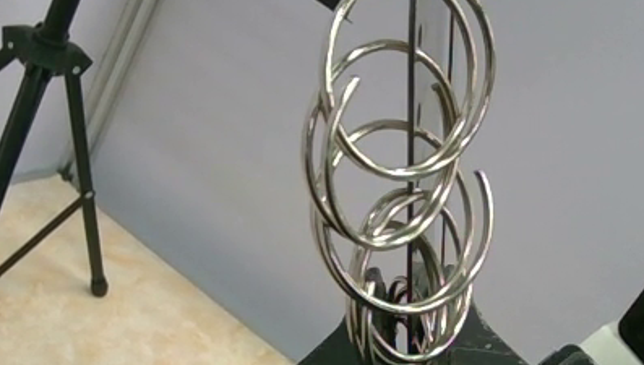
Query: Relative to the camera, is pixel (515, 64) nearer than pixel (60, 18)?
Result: nope
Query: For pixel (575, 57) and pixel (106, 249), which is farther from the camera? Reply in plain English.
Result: Pixel (106, 249) lies farther out.
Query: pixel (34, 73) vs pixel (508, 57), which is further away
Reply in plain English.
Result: Pixel (508, 57) is the farther one.
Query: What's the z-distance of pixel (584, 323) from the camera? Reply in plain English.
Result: It's about 0.774 m away.
